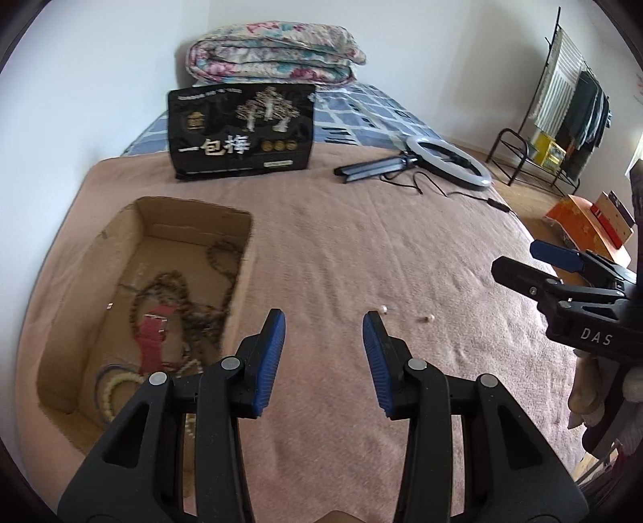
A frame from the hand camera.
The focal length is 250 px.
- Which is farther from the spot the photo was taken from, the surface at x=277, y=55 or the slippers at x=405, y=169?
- slippers not visible
- Is it the cardboard box at x=193, y=207 or the surface at x=397, y=270 that's farther from the camera?
- the surface at x=397, y=270
- Work out how far the folded quilt at x=273, y=54 is from the surface at x=274, y=431. In m, please. Round it.
- 1.10 m
- Which is the closer of the two, the surface at x=500, y=97 or the surface at x=463, y=393?
- the surface at x=463, y=393
- which one closer to camera, the red watch strap or the surface at x=357, y=412?
- the red watch strap
